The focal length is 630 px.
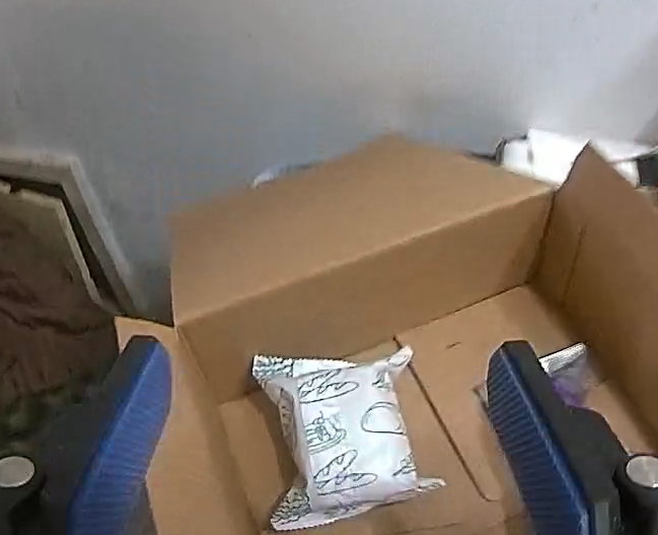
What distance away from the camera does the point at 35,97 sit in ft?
2.272

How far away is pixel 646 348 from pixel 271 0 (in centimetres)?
41.1

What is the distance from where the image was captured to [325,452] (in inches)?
11.90

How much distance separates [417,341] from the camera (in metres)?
0.388

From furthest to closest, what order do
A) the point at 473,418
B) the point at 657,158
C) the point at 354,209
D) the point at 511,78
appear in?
1. the point at 511,78
2. the point at 657,158
3. the point at 354,209
4. the point at 473,418

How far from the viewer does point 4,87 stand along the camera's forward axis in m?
0.698

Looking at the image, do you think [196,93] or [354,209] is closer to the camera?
[354,209]

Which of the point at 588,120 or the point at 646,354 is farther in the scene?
the point at 588,120

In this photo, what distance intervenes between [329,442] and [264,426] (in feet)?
0.230

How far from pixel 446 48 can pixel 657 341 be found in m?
0.306

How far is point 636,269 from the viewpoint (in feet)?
0.998

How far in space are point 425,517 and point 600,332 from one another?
0.152 metres

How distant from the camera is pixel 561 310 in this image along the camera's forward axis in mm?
391

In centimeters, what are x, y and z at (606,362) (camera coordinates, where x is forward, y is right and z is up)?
(35.5, 17.0, -6.3)

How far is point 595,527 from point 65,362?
0.754 meters

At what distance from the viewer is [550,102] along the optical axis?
1.626 feet

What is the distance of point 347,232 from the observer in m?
0.363

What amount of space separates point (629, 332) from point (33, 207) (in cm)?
75.3

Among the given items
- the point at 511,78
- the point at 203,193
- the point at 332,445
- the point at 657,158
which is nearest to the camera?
the point at 332,445

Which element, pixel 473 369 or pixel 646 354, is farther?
pixel 473 369

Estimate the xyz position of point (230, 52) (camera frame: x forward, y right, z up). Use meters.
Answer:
(0.562, -0.094, 0.203)

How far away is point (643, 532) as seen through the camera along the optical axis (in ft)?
0.228

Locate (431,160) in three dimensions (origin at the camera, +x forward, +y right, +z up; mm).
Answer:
(458, 77, 79)
